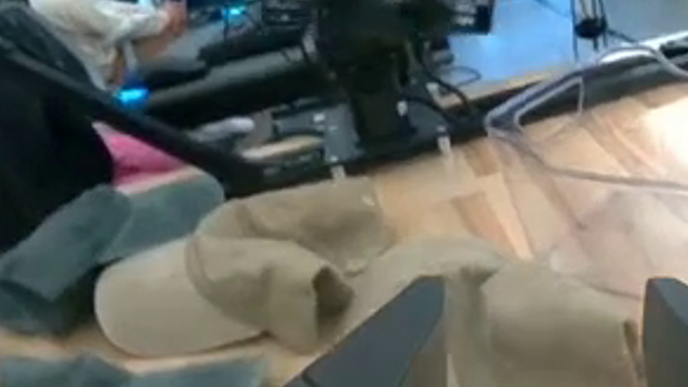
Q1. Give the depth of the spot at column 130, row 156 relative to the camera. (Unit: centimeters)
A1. 91.6 cm

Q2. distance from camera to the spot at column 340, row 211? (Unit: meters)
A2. 0.567 m

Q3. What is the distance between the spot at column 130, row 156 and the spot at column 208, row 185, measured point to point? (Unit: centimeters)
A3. 24.3 cm

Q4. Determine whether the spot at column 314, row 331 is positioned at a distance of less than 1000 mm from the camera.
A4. yes

